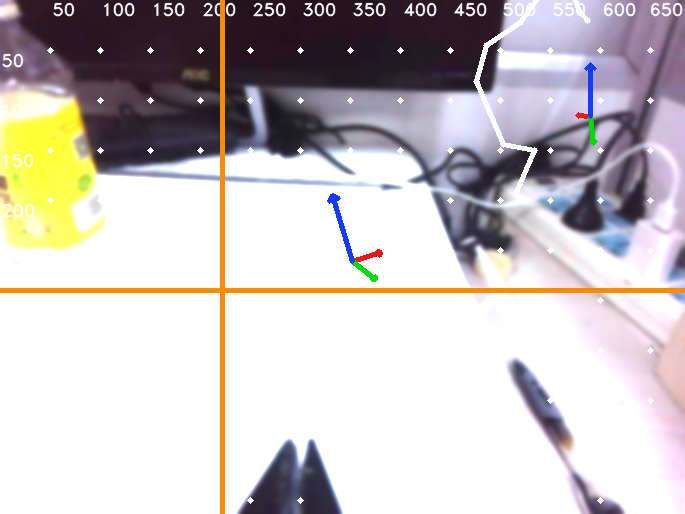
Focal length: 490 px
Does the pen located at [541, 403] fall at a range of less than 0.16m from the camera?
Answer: No.
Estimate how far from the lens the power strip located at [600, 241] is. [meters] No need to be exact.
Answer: Around 0.44m.
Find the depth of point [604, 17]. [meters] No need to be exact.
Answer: Around 0.54m.
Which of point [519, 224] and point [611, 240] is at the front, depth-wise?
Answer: Point [611, 240].
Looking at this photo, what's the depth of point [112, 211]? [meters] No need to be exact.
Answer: Around 0.41m.
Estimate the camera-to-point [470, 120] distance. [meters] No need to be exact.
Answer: Around 0.58m.
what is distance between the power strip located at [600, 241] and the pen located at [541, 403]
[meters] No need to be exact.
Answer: Around 0.20m.
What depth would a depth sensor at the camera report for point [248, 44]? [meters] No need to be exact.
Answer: Around 0.43m.
